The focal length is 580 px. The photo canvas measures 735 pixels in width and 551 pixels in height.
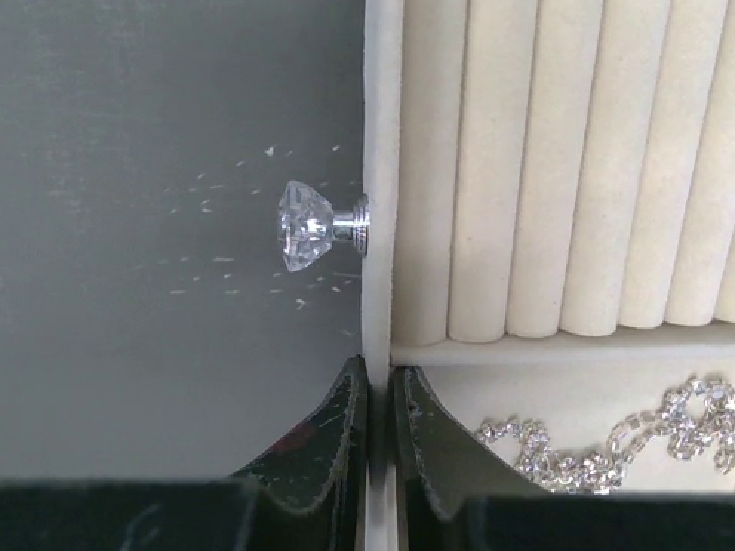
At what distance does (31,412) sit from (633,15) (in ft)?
0.773

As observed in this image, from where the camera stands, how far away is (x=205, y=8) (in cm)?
17.7

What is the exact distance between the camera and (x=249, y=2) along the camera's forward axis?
0.586 ft

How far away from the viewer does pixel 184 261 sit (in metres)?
0.204

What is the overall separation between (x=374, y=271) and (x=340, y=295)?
0.084 m

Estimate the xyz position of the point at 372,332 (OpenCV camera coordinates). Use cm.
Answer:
(0.1, 1.4, 14.5)

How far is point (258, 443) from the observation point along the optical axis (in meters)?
0.240

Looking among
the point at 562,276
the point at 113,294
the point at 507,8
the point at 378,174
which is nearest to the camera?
the point at 378,174

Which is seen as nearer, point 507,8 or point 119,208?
point 507,8

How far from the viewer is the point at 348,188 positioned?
20.8 centimetres

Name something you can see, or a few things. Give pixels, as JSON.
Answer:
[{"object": "cream ring rolls", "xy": [623, 123]}, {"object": "thin silver chain", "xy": [623, 445]}]

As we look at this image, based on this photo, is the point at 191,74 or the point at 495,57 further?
the point at 191,74

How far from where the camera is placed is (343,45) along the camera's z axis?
0.620 feet

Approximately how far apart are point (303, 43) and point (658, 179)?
11.9cm

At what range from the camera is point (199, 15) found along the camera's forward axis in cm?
17.7

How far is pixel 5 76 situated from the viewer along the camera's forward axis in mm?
172

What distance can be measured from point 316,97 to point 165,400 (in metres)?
0.125

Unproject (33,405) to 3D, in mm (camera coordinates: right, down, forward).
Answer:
(-119, 46, 211)
